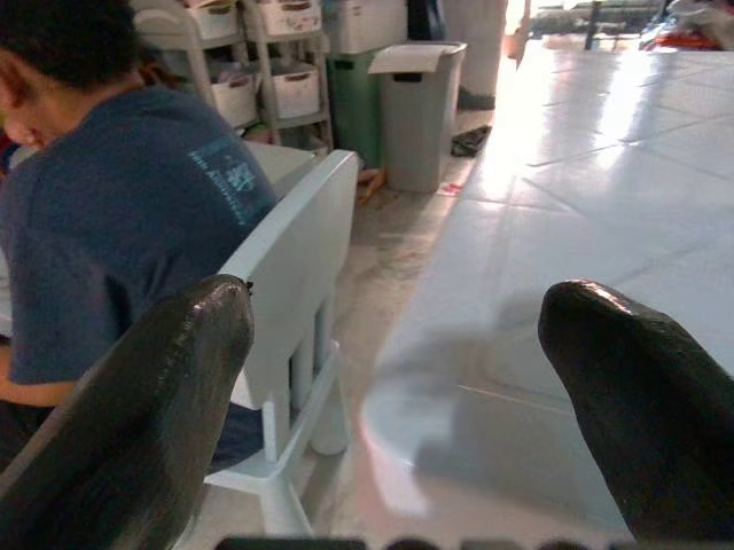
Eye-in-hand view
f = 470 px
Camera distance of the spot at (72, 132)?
approximately 48.2 cm

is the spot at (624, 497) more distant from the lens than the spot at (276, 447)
no

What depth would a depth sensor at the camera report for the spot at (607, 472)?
approximately 8.1 cm

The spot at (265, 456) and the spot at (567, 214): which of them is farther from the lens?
the spot at (265, 456)

